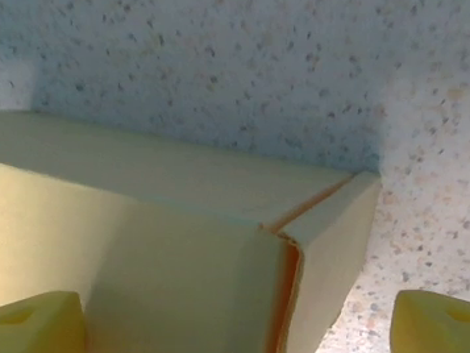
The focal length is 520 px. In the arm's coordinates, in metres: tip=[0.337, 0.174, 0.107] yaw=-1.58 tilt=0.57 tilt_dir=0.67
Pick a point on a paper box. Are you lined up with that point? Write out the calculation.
Paper box: pixel (211, 261)
Spot straight below the gripper: (237, 316)
Error right in the image ≈ -0.001 m
Error up in the image ≈ 0.013 m
Image right, in the arm's axes = (cos(yaw), sin(yaw)) = (cos(-1.58), sin(-1.58)) = (-0.009, -1.000)
Image up, in the arm's axes = (-sin(yaw), cos(yaw)) = (1.000, -0.009)
Move = error right × image right + error up × image up = -0.001 × (-0.009, -1.000) + 0.013 × (1.000, -0.009) = (0.013, 0.001) m
Goal = tip + move = (0.337, 0.174) + (0.013, 0.001) = (0.350, 0.175) m
Distance to move = √(0.013² + 0.001²) = 0.013 m
Lined up (within 0.02 m)? 0.013 < 0.02, so yes
